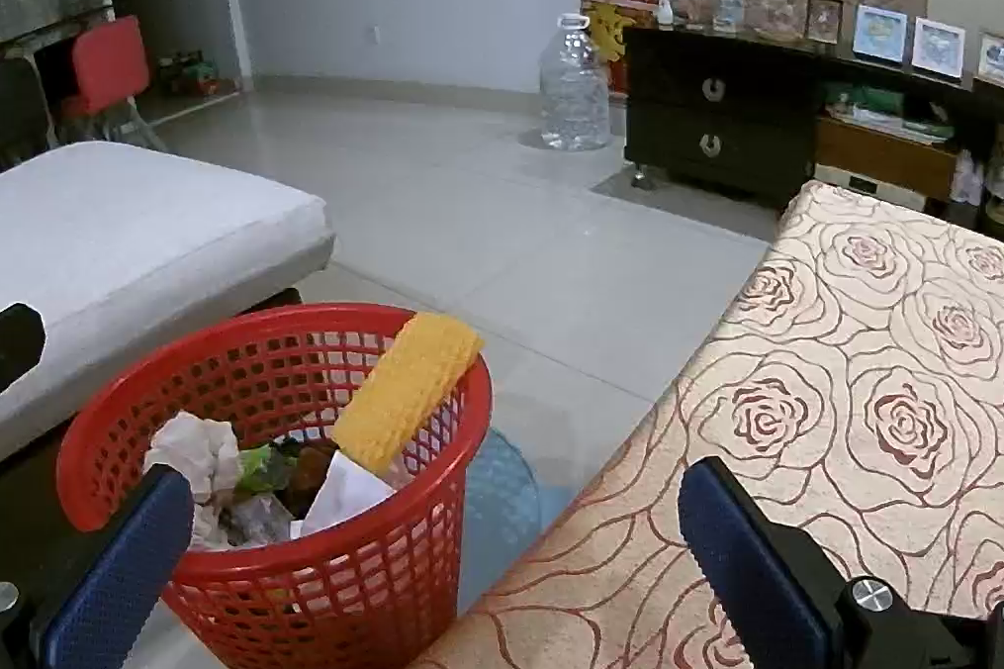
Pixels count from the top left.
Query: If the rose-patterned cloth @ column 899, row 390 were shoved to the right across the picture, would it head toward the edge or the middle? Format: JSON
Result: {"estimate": "the edge"}
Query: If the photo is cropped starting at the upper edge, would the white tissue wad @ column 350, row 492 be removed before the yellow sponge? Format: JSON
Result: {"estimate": "no"}
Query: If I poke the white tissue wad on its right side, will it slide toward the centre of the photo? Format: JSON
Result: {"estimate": "no"}
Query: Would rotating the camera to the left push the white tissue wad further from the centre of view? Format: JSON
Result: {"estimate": "no"}
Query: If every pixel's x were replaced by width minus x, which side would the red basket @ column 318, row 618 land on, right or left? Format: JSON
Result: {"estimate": "right"}
